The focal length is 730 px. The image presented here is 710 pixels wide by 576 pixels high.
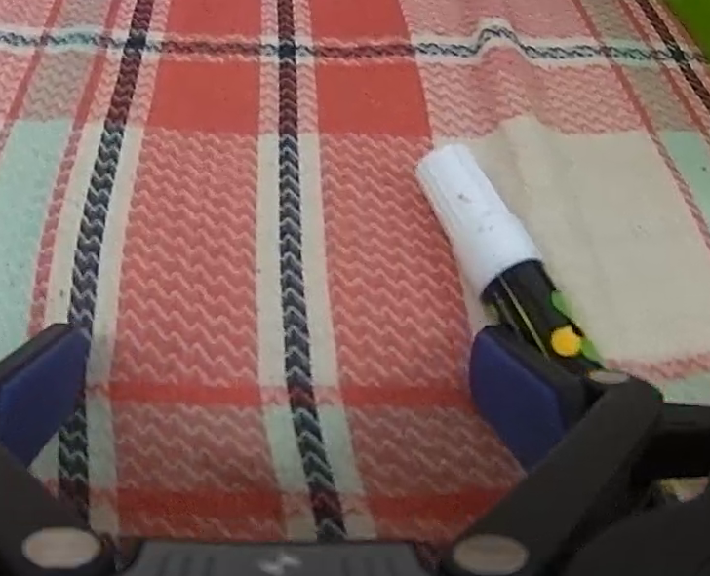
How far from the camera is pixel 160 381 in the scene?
0.153 metres

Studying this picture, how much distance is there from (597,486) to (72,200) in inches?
5.89

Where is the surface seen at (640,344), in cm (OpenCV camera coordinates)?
(7.0, 1.6, 16.9)

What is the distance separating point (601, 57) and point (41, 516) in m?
0.231

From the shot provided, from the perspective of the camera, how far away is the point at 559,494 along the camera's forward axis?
0.076 m

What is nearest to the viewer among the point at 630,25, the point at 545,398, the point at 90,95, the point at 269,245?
the point at 545,398

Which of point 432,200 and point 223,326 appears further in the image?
point 432,200

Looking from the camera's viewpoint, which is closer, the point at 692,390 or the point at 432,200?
the point at 692,390

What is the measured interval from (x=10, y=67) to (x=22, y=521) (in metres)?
0.187

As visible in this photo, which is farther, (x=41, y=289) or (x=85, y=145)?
(x=85, y=145)

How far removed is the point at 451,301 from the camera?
0.174m

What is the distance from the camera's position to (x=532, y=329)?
158mm

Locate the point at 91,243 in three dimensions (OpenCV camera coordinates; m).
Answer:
(-0.065, -0.010, 0.172)

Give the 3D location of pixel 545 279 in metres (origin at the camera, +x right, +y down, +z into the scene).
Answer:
(0.044, -0.001, 0.165)

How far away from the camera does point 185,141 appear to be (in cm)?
19.6

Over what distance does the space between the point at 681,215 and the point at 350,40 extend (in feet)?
0.395

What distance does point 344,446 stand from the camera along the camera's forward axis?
0.150 m

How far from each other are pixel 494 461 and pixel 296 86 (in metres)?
0.127

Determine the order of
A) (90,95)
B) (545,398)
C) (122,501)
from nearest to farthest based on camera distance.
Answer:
(545,398) < (122,501) < (90,95)

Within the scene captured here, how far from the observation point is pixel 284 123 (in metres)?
0.205

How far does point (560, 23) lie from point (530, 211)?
9.7 centimetres

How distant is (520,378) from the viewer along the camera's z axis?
122 mm

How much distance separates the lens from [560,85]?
227 millimetres
